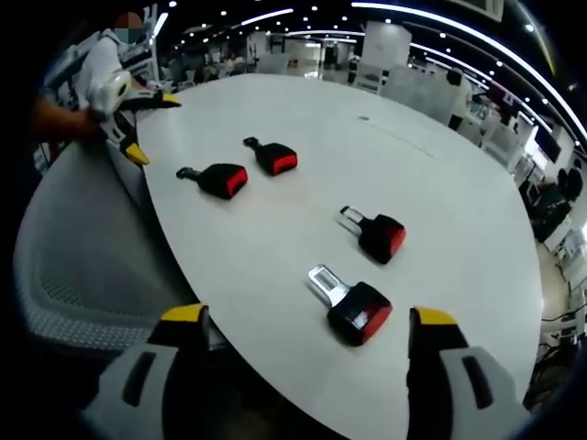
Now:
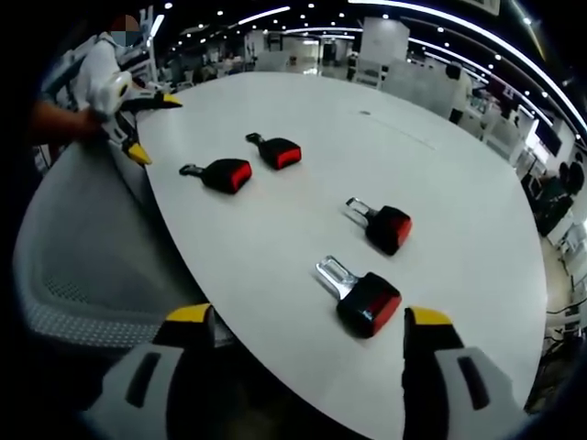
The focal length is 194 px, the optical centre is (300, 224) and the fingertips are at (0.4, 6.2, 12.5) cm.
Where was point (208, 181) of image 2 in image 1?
[204, 186]
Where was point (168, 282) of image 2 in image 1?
[163, 285]
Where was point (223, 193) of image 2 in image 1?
[218, 198]
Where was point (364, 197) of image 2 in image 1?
[359, 205]
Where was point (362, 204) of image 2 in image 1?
[356, 213]
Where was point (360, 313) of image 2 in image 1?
[350, 322]
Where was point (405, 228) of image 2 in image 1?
[399, 237]
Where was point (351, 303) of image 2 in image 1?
[341, 312]
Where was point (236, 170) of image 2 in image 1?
[232, 175]
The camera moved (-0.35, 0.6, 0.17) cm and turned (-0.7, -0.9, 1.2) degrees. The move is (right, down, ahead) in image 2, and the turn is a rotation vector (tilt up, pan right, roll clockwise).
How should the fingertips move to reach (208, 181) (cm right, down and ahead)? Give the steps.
Same point in image 1: (204, 186)
Lens distortion: small
Without the rotation = (204, 186) rotated by (0.7, 0.9, -1.2) degrees = (207, 186)
Shift in y = 186 − 181 = 5 px, too small to triangulate
Estimated depth ≈ 27.0 cm
Right of the camera ≈ -14.1 cm
Down from the camera ≈ -6.5 cm
Offset = (right, down, depth) − fingertips = (-14.1, -6.5, 27.0) − (0.4, 6.2, 12.5) = (-14.5, -12.7, 14.5) cm
Between the fingers? no
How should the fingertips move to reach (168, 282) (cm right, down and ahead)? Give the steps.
Same point in image 1: (163, 285)
Lens distortion: too large to triangulate
Estimated depth ≈ 17.0 cm
Right of the camera ≈ -14.5 cm
Down from the camera ≈ 6.4 cm
Offset = (right, down, depth) − fingertips = (-14.5, 6.4, 17.0) − (0.4, 6.2, 12.5) = (-14.9, 0.2, 4.5) cm
Between the fingers? no
